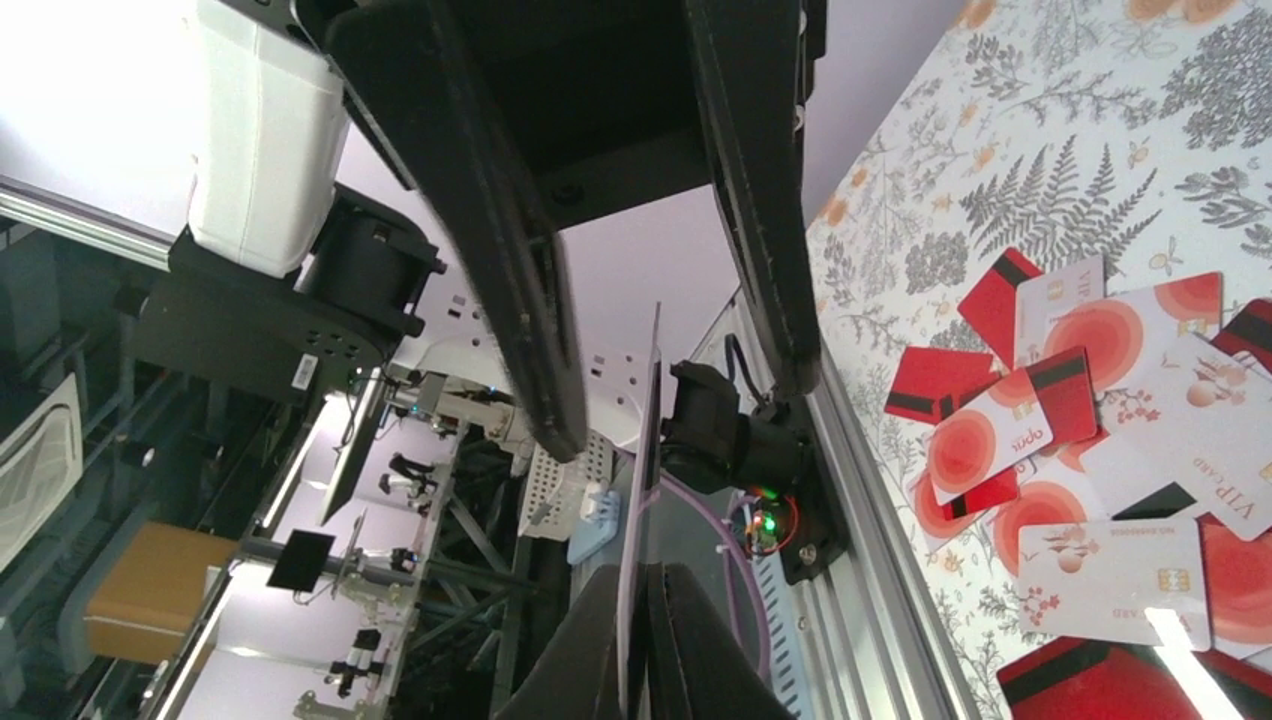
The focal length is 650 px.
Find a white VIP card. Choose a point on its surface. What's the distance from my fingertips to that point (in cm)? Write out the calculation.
Where the fingertips would meet: at (652, 595), depth ≈ 9.5 cm
White VIP card: at (1110, 581), depth ≈ 29.6 cm
Forward = object depth - fingertip depth = 29.6 - 9.5 = 20.1 cm
Right of the fingertips ≈ 21.7 cm
Down from the fingertips ≈ 6.6 cm
Total distance = √(forward² + right² + down²) = √(20.1² + 21.7² + 6.6²) = 30.3 cm
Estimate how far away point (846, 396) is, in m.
0.533
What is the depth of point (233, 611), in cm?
314.9
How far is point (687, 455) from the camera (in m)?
0.482
